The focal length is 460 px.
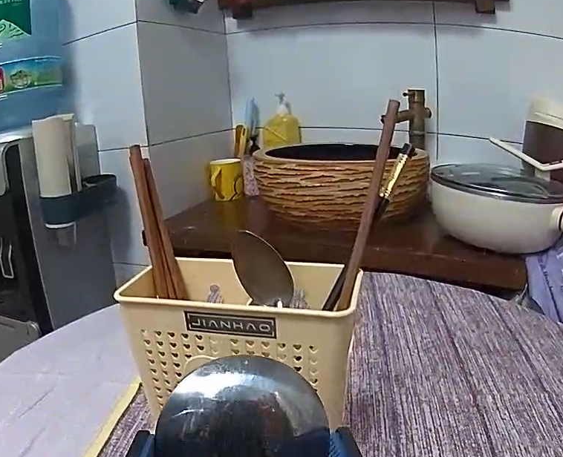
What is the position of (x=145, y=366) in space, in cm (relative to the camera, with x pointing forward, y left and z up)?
(27.0, 8.6, -8.5)

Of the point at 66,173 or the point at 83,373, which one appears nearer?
the point at 83,373

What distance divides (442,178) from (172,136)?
0.640 m

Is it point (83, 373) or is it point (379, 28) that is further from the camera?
point (379, 28)

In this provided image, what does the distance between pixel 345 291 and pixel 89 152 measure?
0.943 metres

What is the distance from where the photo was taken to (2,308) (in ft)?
3.197

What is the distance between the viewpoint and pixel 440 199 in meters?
0.808

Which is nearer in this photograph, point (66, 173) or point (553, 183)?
point (553, 183)

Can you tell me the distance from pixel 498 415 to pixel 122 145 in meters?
0.960

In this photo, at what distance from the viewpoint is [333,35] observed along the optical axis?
1.179 m

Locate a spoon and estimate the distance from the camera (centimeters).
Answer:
(243, 443), 10.4 centimeters

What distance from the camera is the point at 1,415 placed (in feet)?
1.195

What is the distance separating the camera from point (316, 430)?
0.361ft

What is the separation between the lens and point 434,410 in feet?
1.213

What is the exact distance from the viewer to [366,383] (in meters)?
0.417

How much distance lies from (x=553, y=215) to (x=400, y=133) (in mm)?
544

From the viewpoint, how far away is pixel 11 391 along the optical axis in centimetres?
40.5

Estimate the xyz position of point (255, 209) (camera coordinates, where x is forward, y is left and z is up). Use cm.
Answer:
(110.3, 6.1, 4.6)
